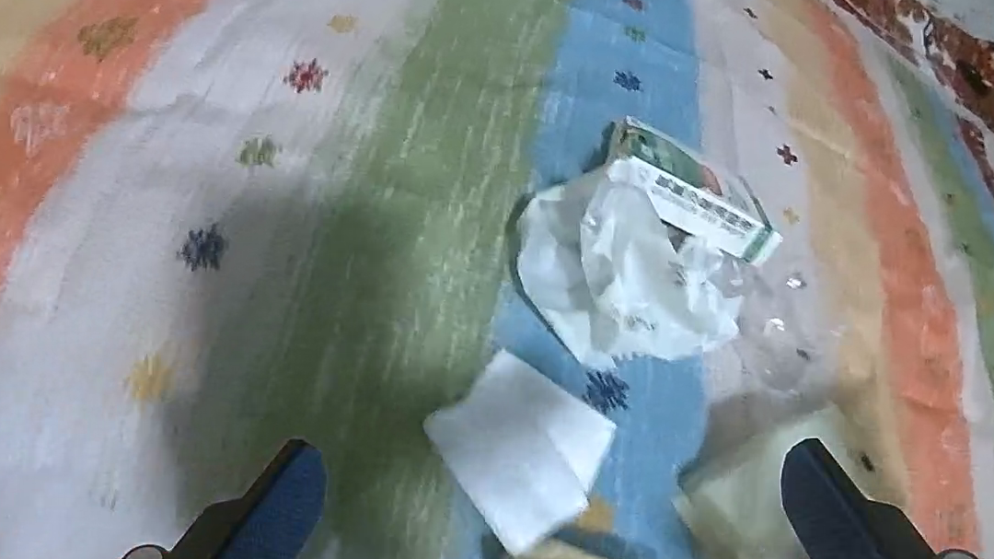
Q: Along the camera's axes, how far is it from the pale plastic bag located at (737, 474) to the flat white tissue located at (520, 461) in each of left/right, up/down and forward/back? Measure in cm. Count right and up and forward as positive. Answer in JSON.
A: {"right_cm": -10, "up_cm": 1, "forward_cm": -1}
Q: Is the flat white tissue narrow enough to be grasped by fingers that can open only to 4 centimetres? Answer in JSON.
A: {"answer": false}
